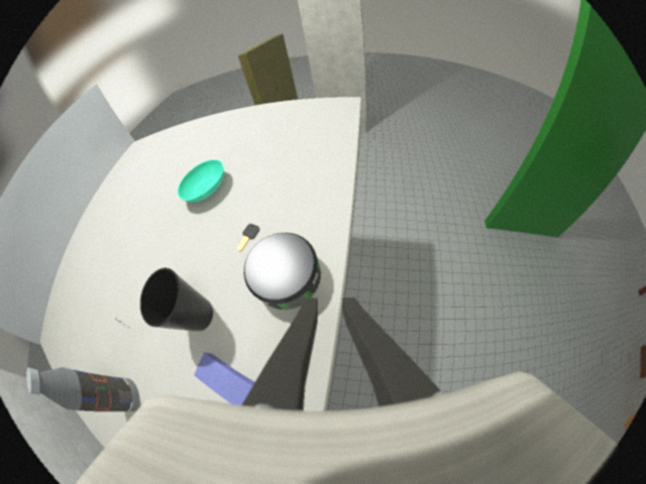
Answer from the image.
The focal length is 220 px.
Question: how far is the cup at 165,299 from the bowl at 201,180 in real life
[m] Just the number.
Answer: 0.250

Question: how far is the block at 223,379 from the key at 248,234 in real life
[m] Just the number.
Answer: 0.191

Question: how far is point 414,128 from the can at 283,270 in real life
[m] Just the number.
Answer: 1.774

